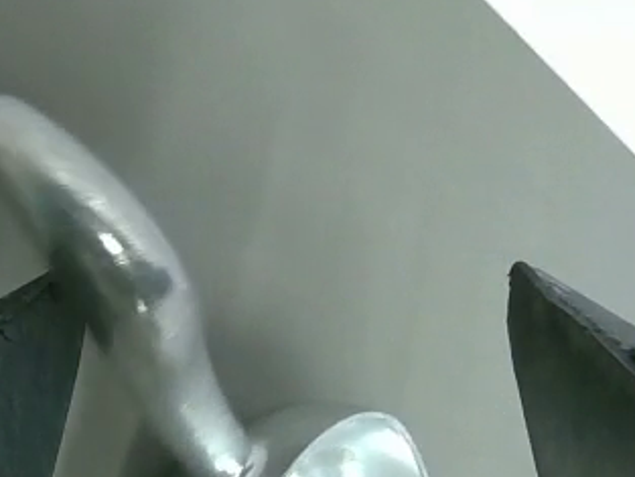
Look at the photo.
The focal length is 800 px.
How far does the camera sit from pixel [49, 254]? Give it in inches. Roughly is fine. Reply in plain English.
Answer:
5in or so.
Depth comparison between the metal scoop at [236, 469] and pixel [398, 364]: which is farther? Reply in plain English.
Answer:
Pixel [398, 364] is further.
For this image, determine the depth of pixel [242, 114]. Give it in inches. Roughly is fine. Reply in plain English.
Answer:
Roughly 8in from the viewpoint.
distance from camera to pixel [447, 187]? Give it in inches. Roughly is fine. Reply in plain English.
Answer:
Looks like 11in.
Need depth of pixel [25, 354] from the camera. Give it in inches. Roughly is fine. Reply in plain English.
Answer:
It's roughly 5in from the lens.
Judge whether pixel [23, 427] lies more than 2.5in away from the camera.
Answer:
Yes.
